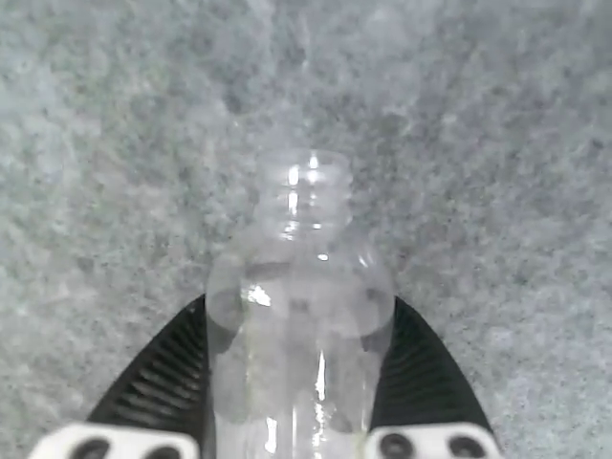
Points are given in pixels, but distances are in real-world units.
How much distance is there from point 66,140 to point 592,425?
0.182 metres

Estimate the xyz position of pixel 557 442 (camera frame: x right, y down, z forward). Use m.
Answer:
(0.083, 0.073, 0.148)

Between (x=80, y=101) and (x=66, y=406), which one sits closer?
(x=80, y=101)

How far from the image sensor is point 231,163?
4.20 inches

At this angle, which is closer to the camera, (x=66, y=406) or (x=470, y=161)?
(x=470, y=161)

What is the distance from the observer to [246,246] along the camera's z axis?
11.0cm

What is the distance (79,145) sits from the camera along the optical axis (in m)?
0.103

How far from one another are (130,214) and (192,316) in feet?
0.100

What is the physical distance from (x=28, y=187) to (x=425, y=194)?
0.327 ft

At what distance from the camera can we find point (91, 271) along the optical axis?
0.380 feet

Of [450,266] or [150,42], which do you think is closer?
[150,42]

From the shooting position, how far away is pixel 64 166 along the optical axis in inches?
4.14

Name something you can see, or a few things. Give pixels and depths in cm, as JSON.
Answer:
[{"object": "uncapped bottle", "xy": [304, 249], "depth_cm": 10.7}]

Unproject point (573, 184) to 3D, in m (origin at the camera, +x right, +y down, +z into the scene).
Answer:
(0.067, -0.012, 0.113)

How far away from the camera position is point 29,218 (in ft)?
0.361

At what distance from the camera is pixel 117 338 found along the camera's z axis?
12.4cm

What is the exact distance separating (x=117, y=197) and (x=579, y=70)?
11.6 cm

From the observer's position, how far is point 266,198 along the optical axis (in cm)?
10.7
